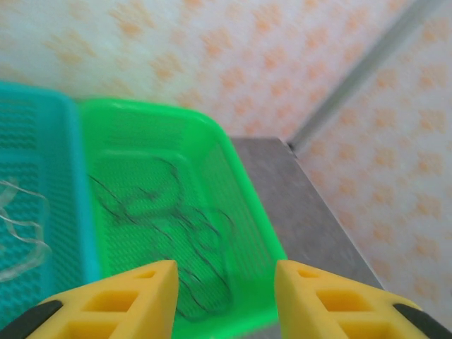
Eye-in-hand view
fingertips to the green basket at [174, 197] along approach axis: 351 mm
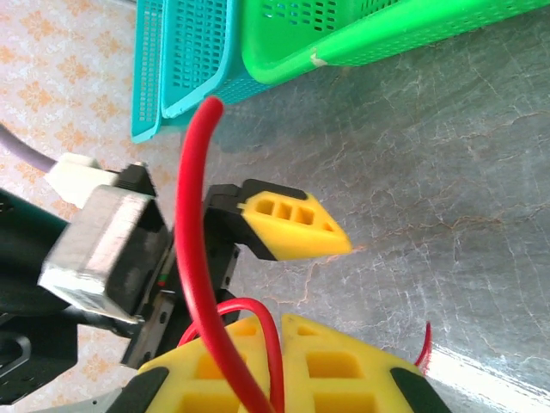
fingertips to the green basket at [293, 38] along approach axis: 255 mm
